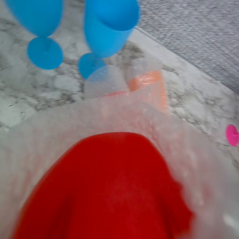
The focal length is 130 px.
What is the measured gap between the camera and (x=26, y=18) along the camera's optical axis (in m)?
0.177

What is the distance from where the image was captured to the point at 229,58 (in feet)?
1.598

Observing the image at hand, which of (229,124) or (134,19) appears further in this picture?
(229,124)

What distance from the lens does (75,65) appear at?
0.324m

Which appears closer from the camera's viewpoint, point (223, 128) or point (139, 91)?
point (139, 91)

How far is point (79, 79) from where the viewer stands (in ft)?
1.056

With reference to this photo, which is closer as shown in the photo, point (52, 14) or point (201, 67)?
point (52, 14)

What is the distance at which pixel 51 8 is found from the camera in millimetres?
178

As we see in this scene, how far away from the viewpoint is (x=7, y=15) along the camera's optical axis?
28.2 cm

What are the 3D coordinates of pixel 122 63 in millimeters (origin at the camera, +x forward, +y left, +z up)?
(379, -9, 147)

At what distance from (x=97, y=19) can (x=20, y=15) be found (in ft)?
0.340

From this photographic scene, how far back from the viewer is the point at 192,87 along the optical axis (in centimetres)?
47.4

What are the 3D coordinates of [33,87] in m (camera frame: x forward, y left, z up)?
(0.278, 0.185, 0.065)

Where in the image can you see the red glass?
[103,186]

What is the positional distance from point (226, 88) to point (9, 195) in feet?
2.427

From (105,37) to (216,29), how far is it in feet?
1.315

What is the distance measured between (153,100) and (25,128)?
0.906ft

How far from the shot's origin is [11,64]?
0.882ft
